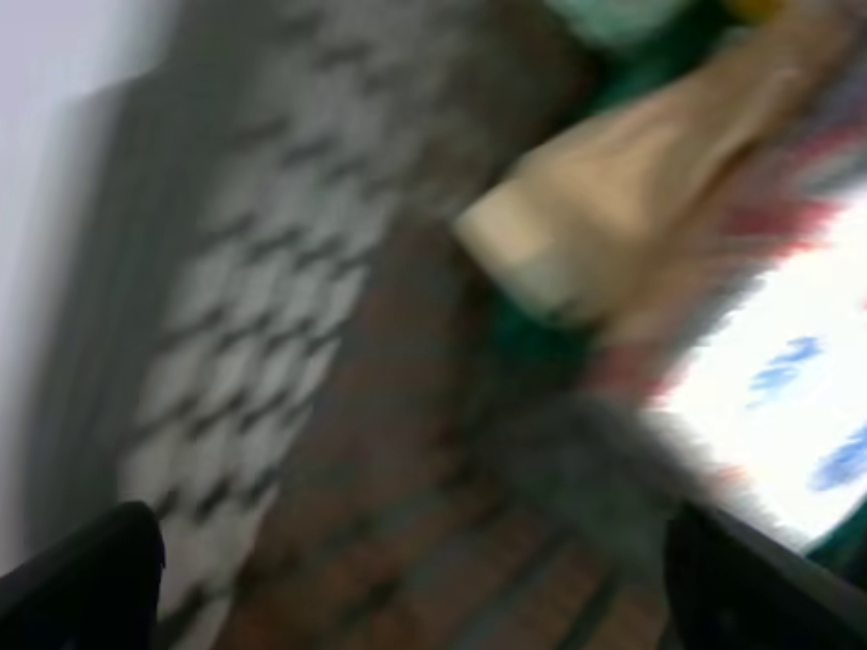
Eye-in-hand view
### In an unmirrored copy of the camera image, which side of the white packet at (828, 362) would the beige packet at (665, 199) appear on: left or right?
left

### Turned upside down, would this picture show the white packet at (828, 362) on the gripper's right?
no

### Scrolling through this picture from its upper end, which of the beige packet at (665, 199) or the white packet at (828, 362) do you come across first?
the beige packet

